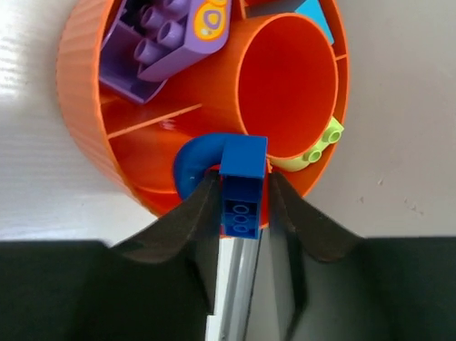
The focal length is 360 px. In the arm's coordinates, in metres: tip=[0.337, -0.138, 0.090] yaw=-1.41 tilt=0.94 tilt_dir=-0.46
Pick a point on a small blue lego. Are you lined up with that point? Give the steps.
Small blue lego: at (239, 154)
Spot straight below the gripper: (152, 146)
Gap right in the picture ≈ -0.011 m (measured parallel to the ground, though from here the point appears right of the landing spot)
Gap up in the picture ≈ 0.014 m (measured parallel to the ground, though from here the point appears below the landing spot)
Picture right, in the arm's axes = (cos(yaw), sin(yaw)) = (cos(-1.41), sin(-1.41)) = (0.160, -0.987)
Picture up, in the arm's axes = (-sin(yaw), cos(yaw)) = (0.987, 0.160)
Move = gap right · picture right + gap up · picture up = -0.011 · (0.160, -0.987) + 0.014 · (0.987, 0.160) = (0.012, 0.013) m
New position = tip + move = (0.337, -0.138) + (0.012, 0.013) = (0.349, -0.125) m
Distance to move = √(0.012² + 0.013²) = 0.018 m
Lined up (within 0.02 m)? 0.018 < 0.02, so yes
